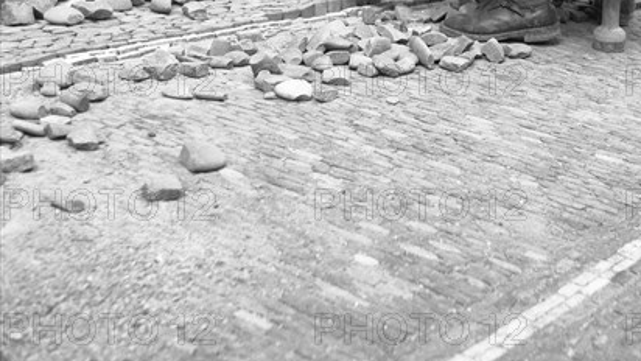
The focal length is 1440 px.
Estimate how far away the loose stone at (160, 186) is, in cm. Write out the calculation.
Endpoints: (140, 189), (183, 187)
True span: about 11.6 cm
Span in the image = sqrt((183 - 140)^2 + (189 - 187)^2) = 43 px
Depth = focal length * true span / span in the image = 1440 * 11.6 / 43 = 388.5 cm
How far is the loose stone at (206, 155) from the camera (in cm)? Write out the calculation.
Endpoints: (179, 159), (226, 159)
True span: about 13.7 cm
Span in the image = 226 - 179 = 47 px
Depth = focal length * true span / span in the image = 1440 * 13.7 / 47 = 419.7 cm
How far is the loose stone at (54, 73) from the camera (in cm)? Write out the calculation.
Endpoints: (35, 79), (71, 79)
True span: about 12.0 cm
Span in the image = 71 - 35 = 36 px
Depth = focal length * true span / span in the image = 1440 * 12.0 / 36 = 480.0 cm
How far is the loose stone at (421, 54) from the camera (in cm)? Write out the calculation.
Endpoints: (410, 36), (432, 67)
True span: about 14.2 cm
Span in the image = sqrt((432 - 410)^2 + (67 - 36)^2) = 38 px
Depth = focal length * true span / span in the image = 1440 * 14.2 / 38 = 538.1 cm
